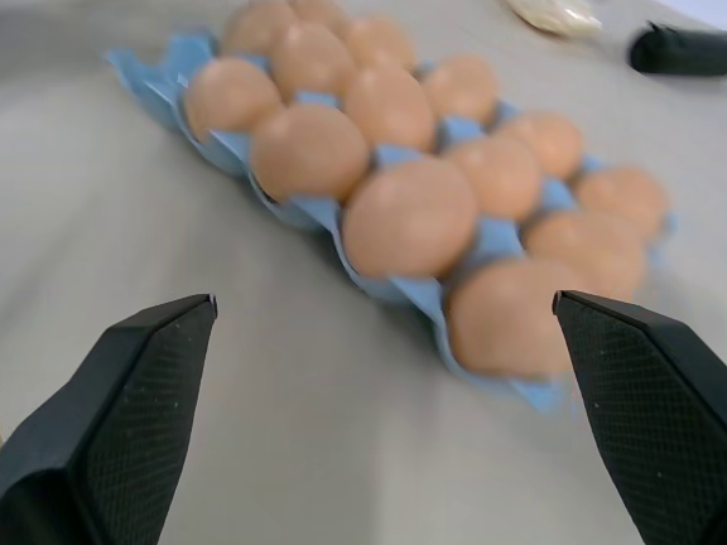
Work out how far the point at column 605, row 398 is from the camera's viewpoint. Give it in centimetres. 8.5 centimetres
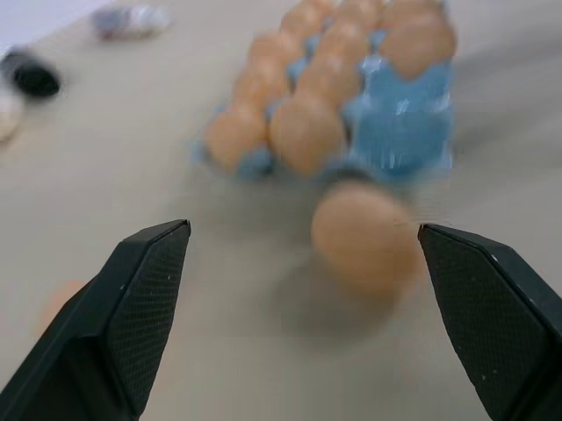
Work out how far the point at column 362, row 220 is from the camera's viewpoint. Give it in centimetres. 12.2 centimetres
